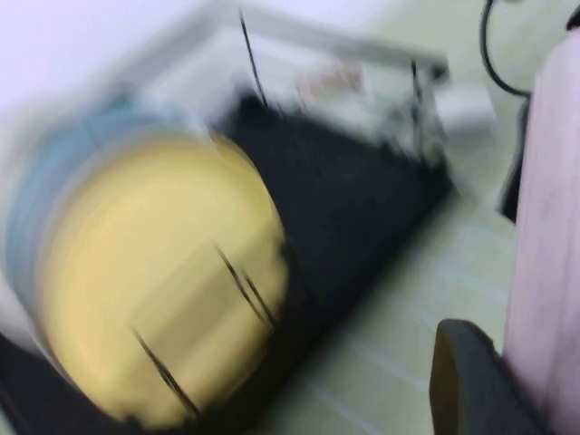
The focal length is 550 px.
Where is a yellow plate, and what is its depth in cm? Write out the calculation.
Location: (131, 265)
Edges: (101, 171), (230, 392)
Apparent size = sqrt((230 - 101)**2 + (392 - 171)**2) = 256 px
Actual size ~ 18.6 cm
Distance = focal length * actual size / apparent size = 550 * 18.6 / 256 = 40.0 cm
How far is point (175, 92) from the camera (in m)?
0.61
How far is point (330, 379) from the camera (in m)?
0.44
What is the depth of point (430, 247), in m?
0.49
